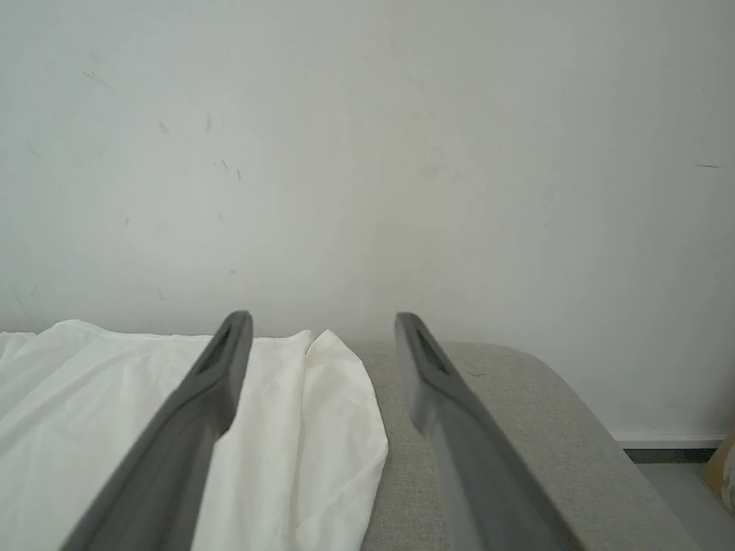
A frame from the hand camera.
The range from the camera to pixel x=292, y=242 is 55.8 centimetres.
Looking through the camera, pixel x=170, y=304 is about 59.4 centimetres away.
As far as I can tell, pixel x=116, y=487 is 5.6 centimetres from the camera.
Between pixel x=672, y=303 and pixel x=22, y=145, the one lying at greater depth is pixel x=672, y=303.
Of pixel x=367, y=412 and pixel x=247, y=36, the lower depth value goes to pixel x=367, y=412.
The straight-line distance between pixel x=170, y=304 and pixel x=22, y=145 is 30.6 centimetres.
The vector from pixel x=292, y=242 to pixel x=247, y=36 has a length of 27.0 centimetres.
